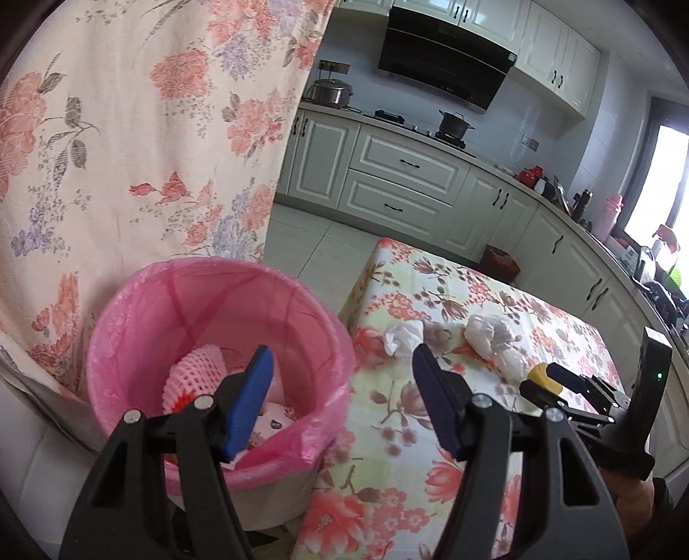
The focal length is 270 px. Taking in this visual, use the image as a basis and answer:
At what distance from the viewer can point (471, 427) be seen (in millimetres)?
67

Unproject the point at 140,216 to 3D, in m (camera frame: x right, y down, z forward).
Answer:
(-0.255, -0.086, 0.255)

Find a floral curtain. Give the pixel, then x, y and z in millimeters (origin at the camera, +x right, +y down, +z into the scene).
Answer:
(151,150), at (-228, -158, 224)

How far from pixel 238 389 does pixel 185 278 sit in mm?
235

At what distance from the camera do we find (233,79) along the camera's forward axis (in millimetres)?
293

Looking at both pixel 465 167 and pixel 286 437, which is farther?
pixel 465 167

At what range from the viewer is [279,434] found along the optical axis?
0.148 m

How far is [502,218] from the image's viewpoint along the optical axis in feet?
5.165

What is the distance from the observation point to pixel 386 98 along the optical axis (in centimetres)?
171.7

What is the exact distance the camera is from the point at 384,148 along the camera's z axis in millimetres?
1517

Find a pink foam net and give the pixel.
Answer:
(194, 374)

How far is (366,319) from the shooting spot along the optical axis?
373 millimetres

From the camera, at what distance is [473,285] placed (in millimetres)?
525

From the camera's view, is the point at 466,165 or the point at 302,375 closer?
the point at 302,375

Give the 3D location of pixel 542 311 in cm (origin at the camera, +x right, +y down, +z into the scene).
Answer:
(51.0, 6.9, 53.5)

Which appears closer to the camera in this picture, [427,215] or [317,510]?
[317,510]

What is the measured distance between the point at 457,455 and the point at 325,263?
1465 mm

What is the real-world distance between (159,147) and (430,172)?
161.7cm

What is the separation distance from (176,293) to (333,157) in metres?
1.595

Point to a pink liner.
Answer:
(218, 340)
